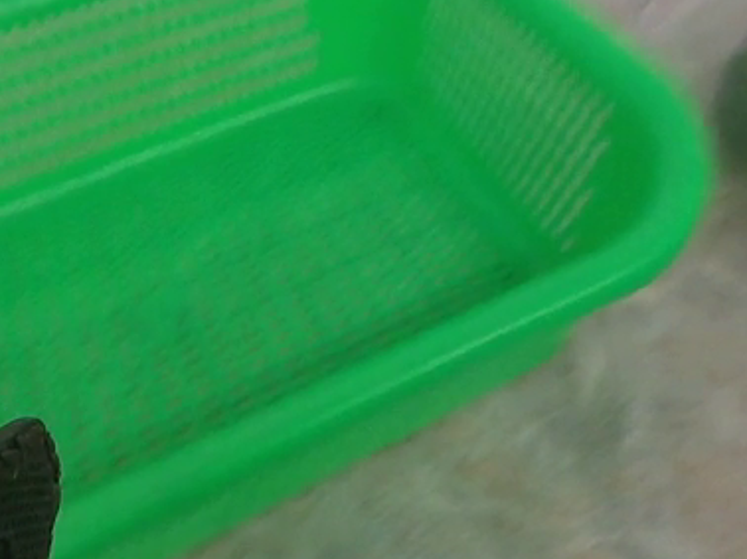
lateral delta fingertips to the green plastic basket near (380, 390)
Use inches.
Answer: Left by 0.4 in
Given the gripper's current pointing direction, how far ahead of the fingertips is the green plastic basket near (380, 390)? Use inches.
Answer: 3.1 in
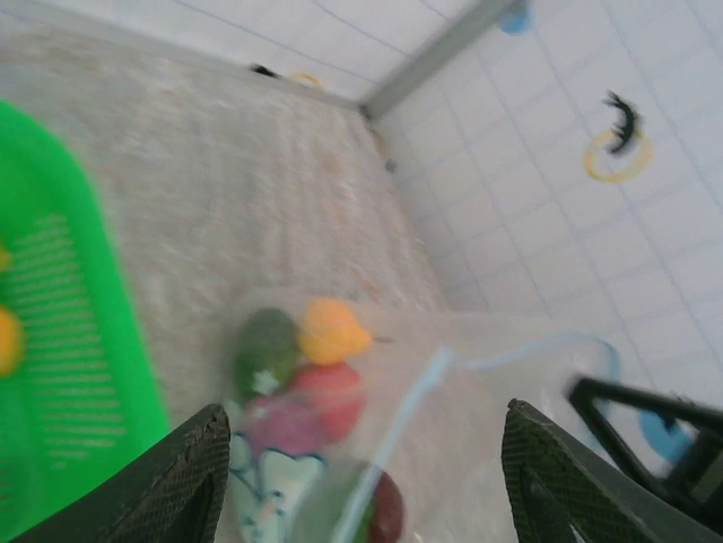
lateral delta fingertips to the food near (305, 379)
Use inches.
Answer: Left by 1.9 in
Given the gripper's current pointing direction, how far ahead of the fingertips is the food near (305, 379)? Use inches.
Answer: 8.4 in
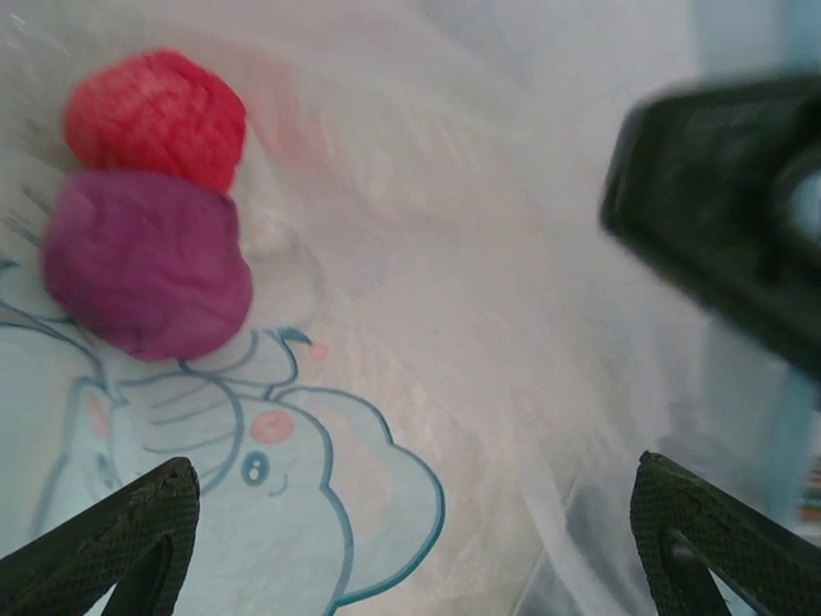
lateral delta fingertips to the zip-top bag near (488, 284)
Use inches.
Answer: Right by 2.6 in
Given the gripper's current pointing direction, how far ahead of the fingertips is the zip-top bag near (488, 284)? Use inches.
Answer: 13.1 in
